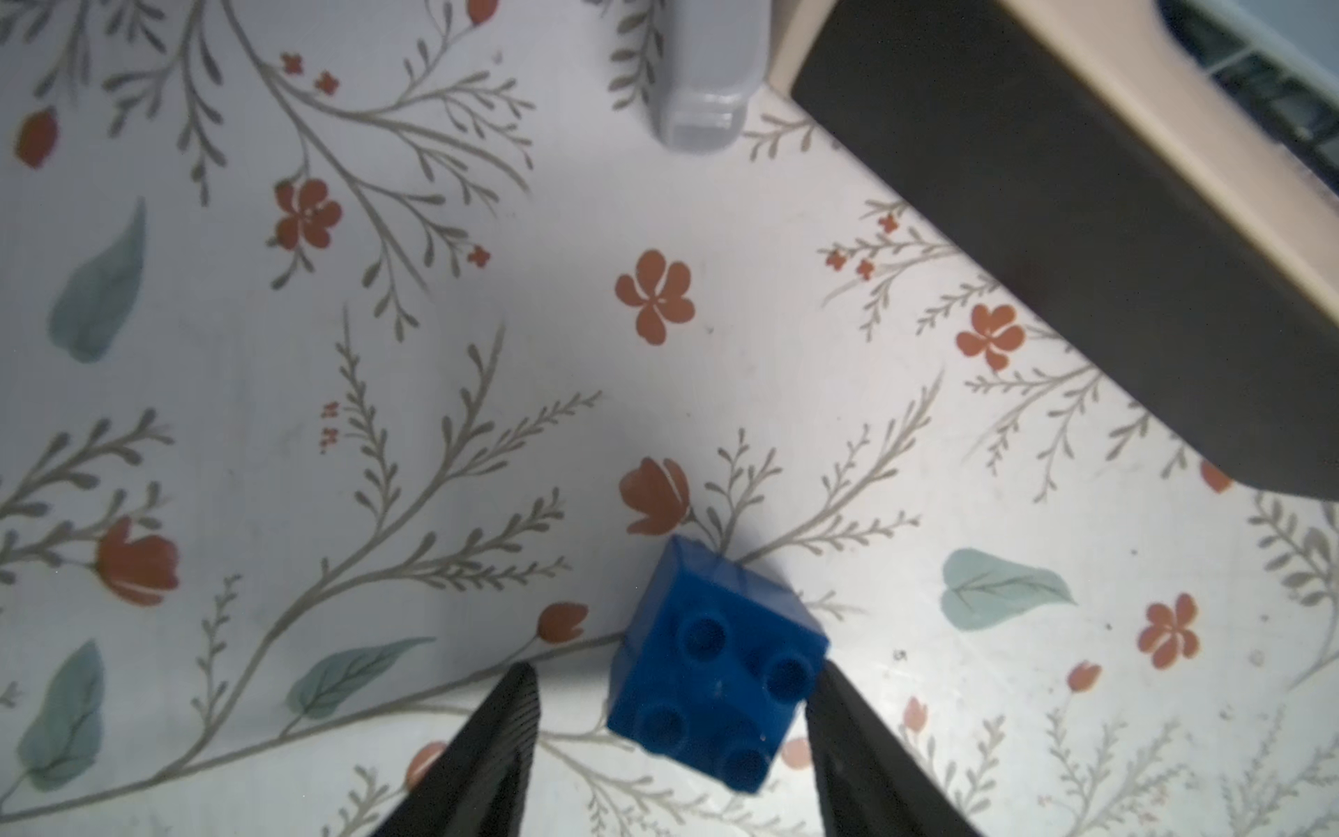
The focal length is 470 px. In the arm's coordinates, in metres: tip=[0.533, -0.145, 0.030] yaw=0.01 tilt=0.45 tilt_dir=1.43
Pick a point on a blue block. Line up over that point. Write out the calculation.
Blue block: at (718, 660)
Where the gripper would land: (668, 683)
Offset right in the image ≈ 0.007 m
Offset up in the image ≈ 0.011 m
Image right, in the arm's axes = (cos(yaw), sin(yaw)) = (cos(0.01), sin(0.01)) = (1.000, 0.010)
Image up, in the arm's axes = (-sin(yaw), cos(yaw)) = (-0.010, 1.000)
Move = offset right × image right + offset up × image up = 0.007 × (1.000, 0.010) + 0.011 × (-0.010, 1.000) = (0.007, 0.011) m
New position = tip + move = (0.533, -0.145) + (0.007, 0.011) = (0.540, -0.134) m
Length of the move = √(0.007² + 0.011²) = 0.013 m
Already lined up (within 0.02 m)? 0.013 < 0.02, so yes
